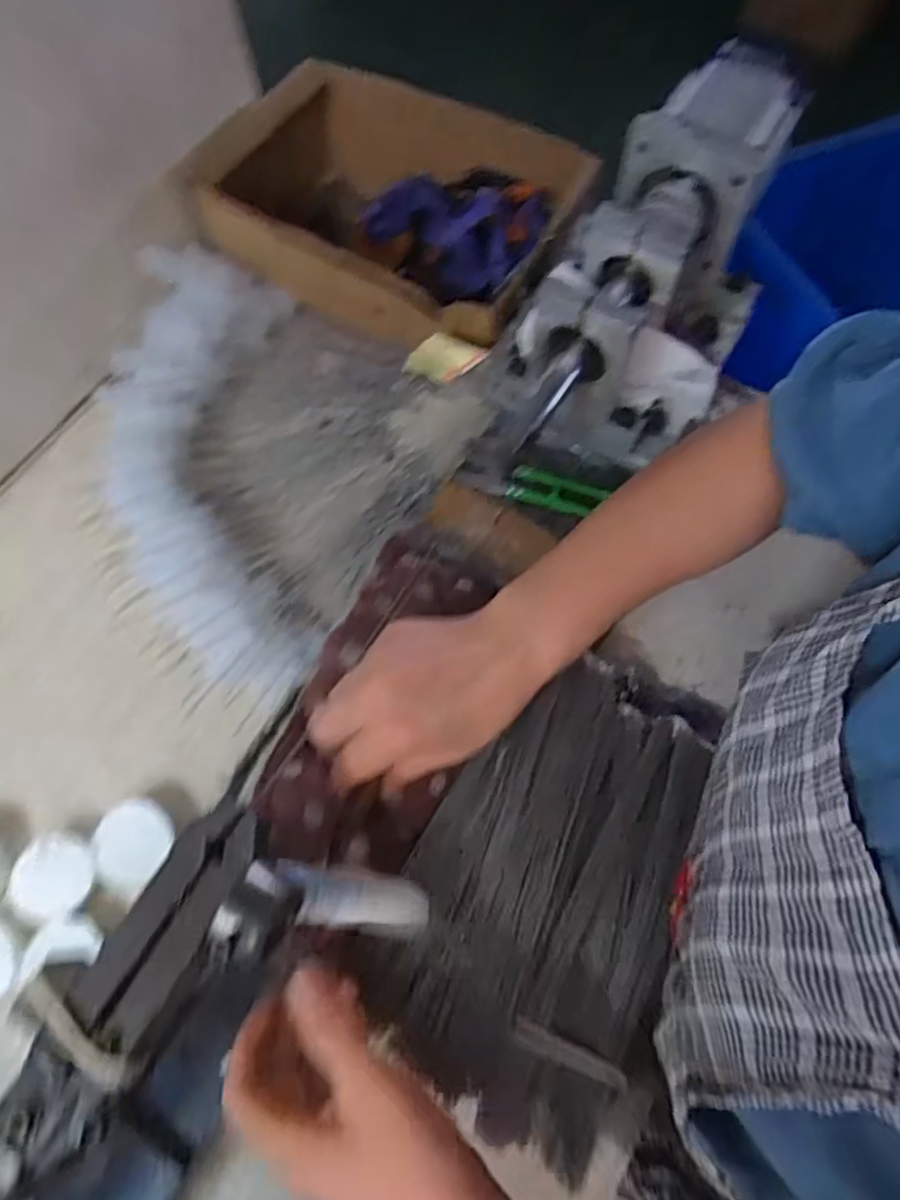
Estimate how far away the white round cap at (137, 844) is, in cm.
44.0
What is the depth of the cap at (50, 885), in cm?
43.3
